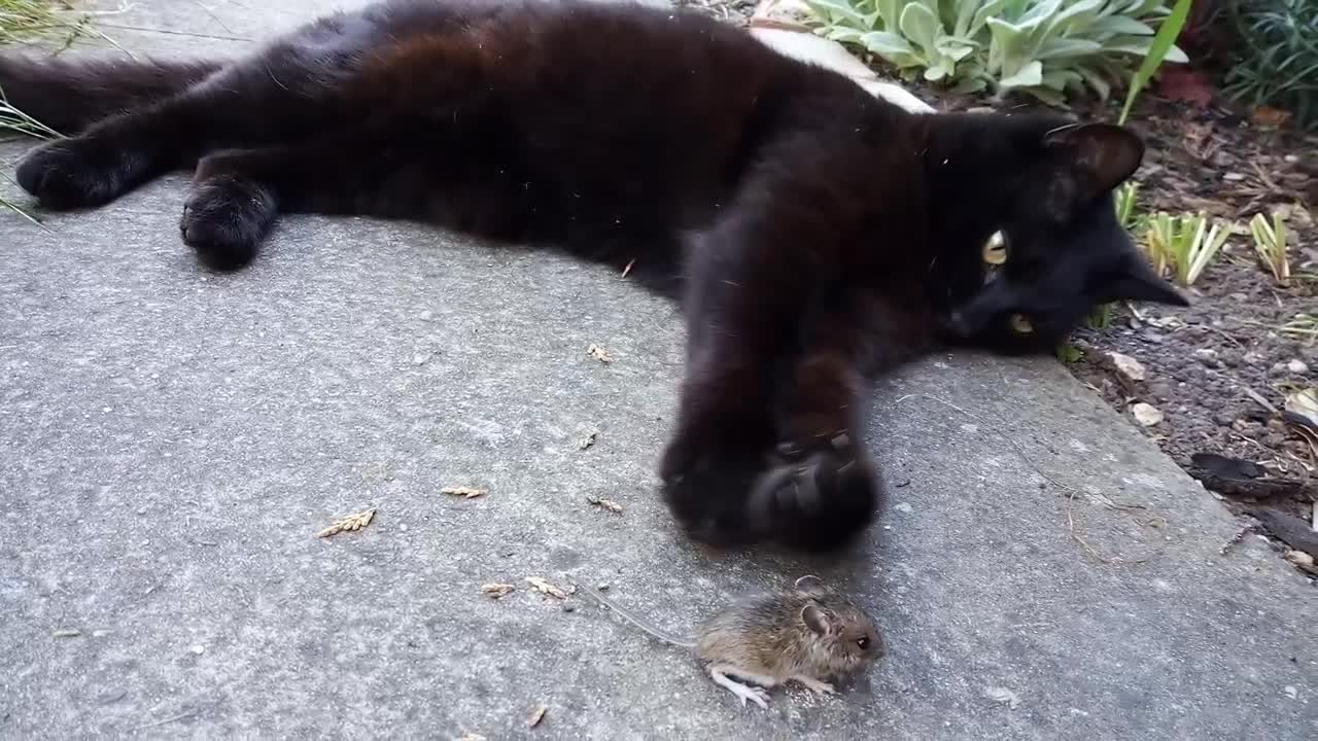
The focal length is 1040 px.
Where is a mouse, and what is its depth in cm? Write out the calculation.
Location: (777, 638)
Edge pixels: (578, 586), (883, 641)
Size in the image = sqrt((883 - 578)^2 + (641 - 586)^2) = 310 px
Actual size: about 13.0 cm
Depth = focal length * actual size / size in the image = 1040 * 13.0 / 310 = 43.6 cm
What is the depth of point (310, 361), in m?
0.570
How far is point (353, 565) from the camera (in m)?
0.460
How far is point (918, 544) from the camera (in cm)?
51.5
